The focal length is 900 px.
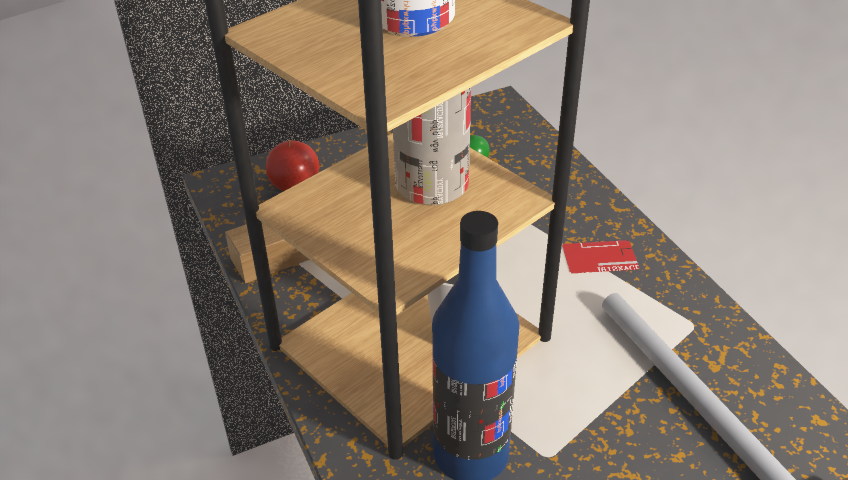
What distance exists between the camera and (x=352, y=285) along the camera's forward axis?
0.80 m

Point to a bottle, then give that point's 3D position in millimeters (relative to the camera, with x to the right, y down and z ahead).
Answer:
[474, 361], at (43, 103, 762)

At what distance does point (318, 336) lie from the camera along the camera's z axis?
1019 mm

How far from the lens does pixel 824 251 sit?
2516 millimetres

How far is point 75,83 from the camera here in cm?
324.3

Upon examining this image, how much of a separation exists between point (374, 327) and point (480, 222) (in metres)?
0.35

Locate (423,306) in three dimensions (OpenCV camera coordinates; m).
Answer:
(-0.001, 0.078, 1.053)

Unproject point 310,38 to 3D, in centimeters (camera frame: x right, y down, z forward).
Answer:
(-9.4, -16.7, 75.0)

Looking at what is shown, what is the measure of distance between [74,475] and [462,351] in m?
1.54

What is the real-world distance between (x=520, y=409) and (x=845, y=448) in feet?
1.07

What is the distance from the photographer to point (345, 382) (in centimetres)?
96.8

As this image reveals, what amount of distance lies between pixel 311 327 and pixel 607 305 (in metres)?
0.34

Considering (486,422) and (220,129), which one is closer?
(486,422)

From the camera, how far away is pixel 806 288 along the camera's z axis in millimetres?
2407

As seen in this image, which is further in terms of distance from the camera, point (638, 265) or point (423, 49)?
point (638, 265)

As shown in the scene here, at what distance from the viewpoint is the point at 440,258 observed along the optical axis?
0.83 meters

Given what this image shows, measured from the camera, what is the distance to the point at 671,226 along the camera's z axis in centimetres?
260.5

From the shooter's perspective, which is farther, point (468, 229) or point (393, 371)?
point (393, 371)
